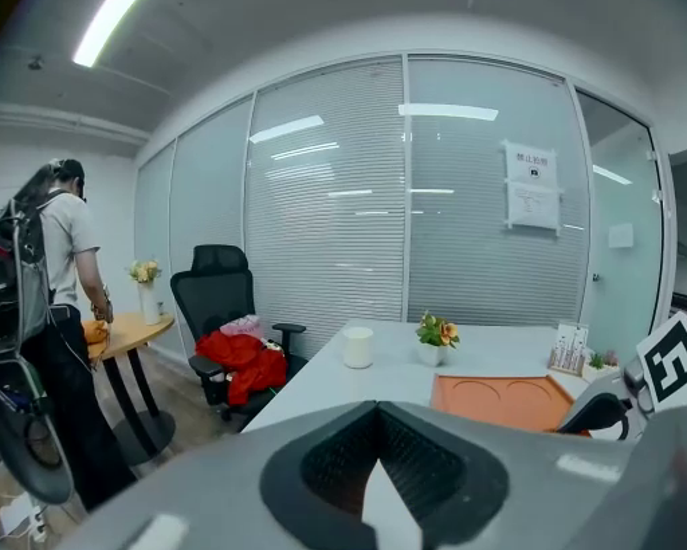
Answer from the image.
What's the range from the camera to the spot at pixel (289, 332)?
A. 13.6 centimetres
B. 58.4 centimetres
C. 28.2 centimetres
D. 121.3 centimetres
D.
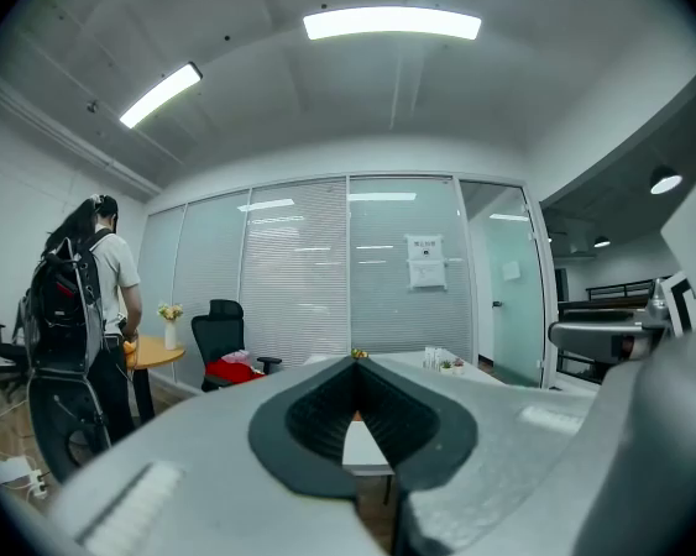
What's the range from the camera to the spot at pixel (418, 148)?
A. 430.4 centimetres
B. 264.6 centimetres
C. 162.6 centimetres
C.
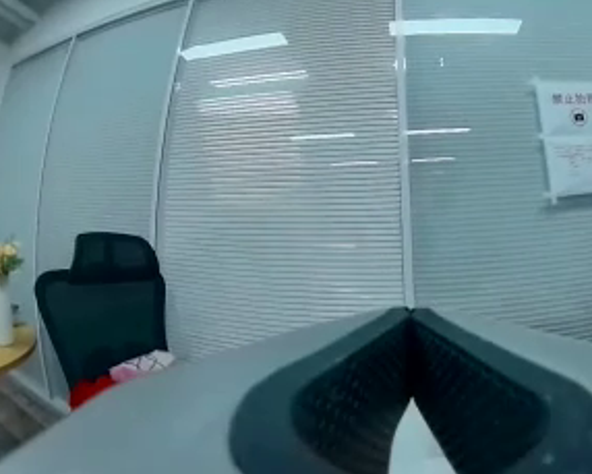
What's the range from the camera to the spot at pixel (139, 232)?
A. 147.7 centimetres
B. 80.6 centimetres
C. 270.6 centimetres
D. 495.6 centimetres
A.
